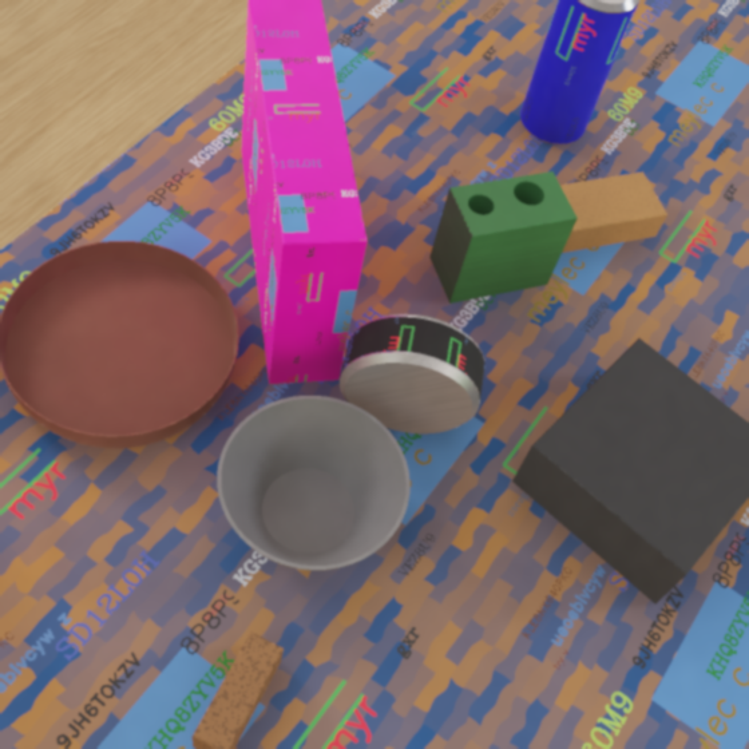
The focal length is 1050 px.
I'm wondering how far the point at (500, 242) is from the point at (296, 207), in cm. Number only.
16.9
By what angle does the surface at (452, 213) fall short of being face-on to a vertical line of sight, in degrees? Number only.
89
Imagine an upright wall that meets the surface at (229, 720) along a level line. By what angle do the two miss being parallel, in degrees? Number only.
90
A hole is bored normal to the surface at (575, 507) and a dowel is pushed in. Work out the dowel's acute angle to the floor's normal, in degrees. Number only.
90
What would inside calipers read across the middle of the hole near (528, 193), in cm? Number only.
2.1
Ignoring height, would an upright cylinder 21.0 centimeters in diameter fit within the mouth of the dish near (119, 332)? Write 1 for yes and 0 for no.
0
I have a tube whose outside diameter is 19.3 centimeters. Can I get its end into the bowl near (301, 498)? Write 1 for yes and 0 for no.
0
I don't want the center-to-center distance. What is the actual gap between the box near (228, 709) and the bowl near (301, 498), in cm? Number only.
3.8
